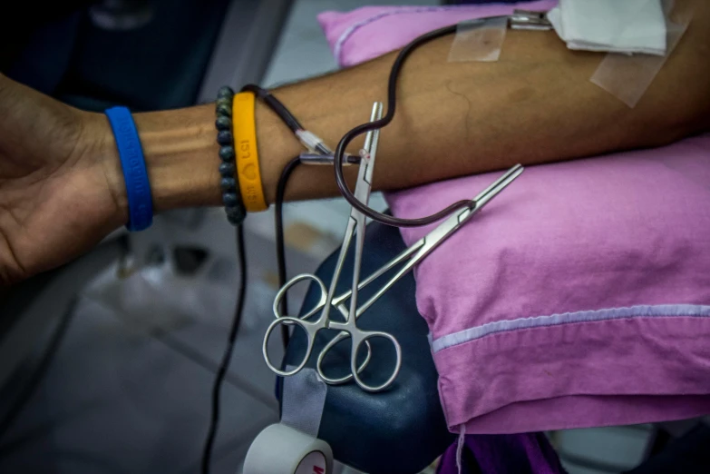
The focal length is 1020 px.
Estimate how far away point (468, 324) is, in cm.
48.0
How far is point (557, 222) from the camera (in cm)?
49.6
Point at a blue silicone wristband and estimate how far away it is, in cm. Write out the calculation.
Position in the image: (132, 169)
Edge pixels: (120, 107), (144, 228)
Size in the image = √((144 - 120)² + (228 - 107)²) = 123 px
Physical size ≈ 6.7 cm
Distance = focal length · physical size / size in the image = 1020 · 6.7 / 123 = 55.6 cm
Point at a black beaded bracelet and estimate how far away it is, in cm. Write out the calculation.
Position in the image: (228, 158)
Edge pixels: (222, 87), (235, 223)
Size in the image = √((235 - 222)² + (223 - 87)²) = 137 px
Physical size ≈ 7.4 cm
Distance = focal length · physical size / size in the image = 1020 · 7.4 / 137 = 55.1 cm
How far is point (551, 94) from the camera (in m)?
0.550
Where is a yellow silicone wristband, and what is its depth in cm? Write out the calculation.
Position in the image: (247, 152)
Edge pixels: (240, 93), (253, 212)
Size in the image = √((253 - 240)² + (212 - 93)²) = 120 px
Physical size ≈ 6.5 cm
Distance = focal length · physical size / size in the image = 1020 · 6.5 / 120 = 55.2 cm
